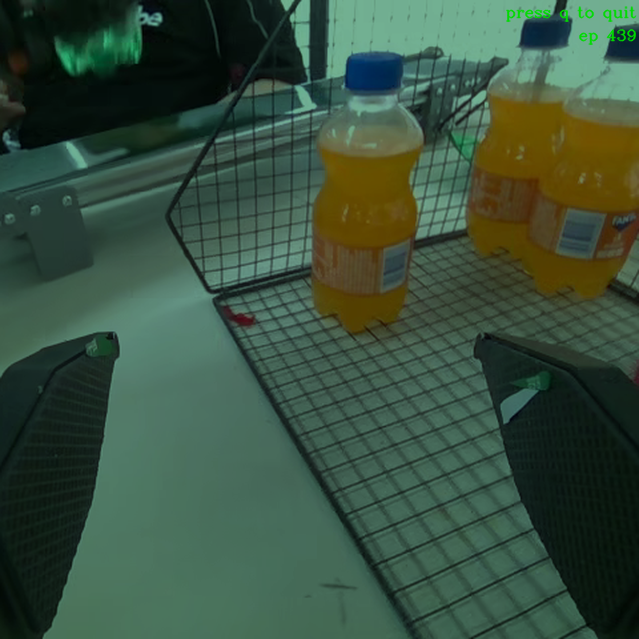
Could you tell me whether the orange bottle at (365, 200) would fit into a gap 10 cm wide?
yep
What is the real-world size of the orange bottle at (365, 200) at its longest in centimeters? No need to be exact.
From one end to the other, the orange bottle at (365, 200) is roughly 16 cm.
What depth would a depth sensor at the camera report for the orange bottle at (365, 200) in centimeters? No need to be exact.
From the viewpoint of this photo, the orange bottle at (365, 200) is 29 cm away.
